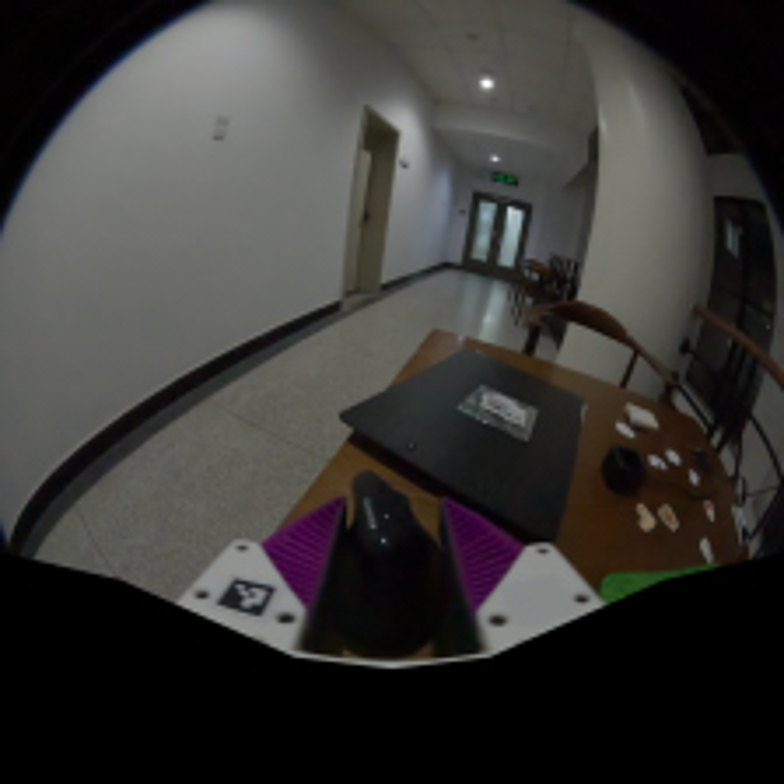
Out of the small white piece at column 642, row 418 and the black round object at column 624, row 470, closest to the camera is the black round object.
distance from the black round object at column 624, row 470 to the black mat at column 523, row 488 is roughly 13.4 cm
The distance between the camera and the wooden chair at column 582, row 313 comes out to 102.0 cm.
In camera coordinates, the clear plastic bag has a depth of 35.1 cm.
